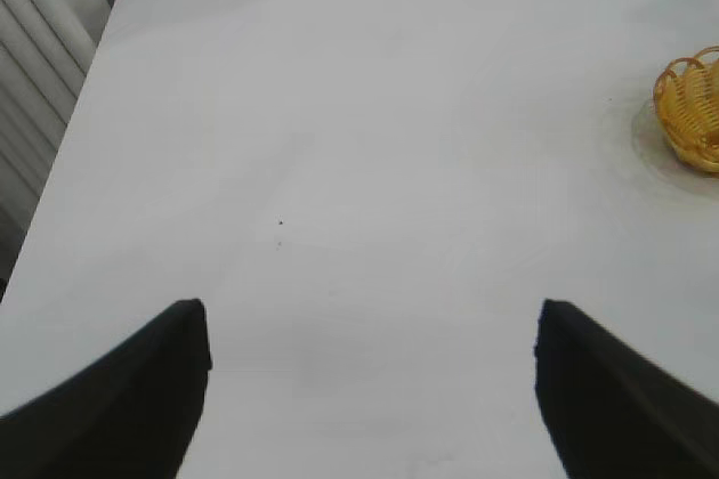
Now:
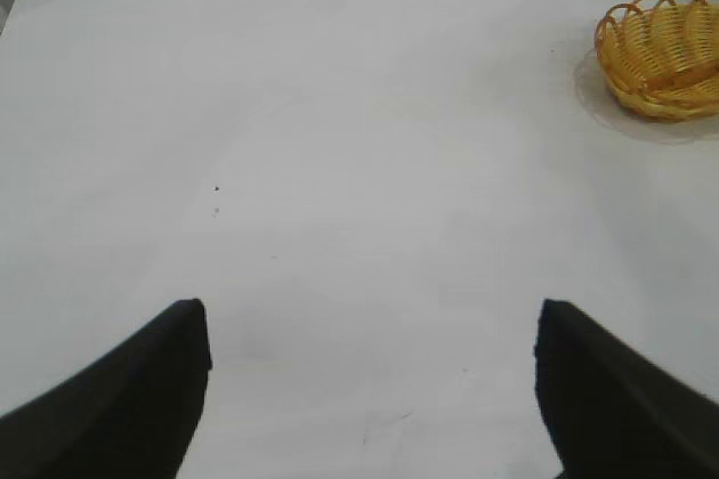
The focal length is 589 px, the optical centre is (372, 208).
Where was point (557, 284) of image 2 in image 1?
hidden
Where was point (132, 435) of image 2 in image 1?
on the gripper
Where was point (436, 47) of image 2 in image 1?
[494, 91]
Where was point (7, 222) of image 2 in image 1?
[90, 240]
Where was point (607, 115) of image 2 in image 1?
[663, 167]
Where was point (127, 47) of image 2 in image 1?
[203, 80]
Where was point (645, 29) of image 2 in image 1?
[706, 82]
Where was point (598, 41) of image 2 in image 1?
[657, 95]
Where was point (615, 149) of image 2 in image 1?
[670, 202]
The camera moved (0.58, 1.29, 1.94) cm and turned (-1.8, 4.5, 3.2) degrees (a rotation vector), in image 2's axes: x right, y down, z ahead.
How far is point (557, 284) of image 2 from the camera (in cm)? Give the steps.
Match in image 1: hidden, so can't triangulate
Depth ≈ 35.8 cm
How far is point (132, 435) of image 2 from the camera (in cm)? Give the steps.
Match in image 1: it moves with the camera, so can't triangulate
Depth ≈ 8.9 cm
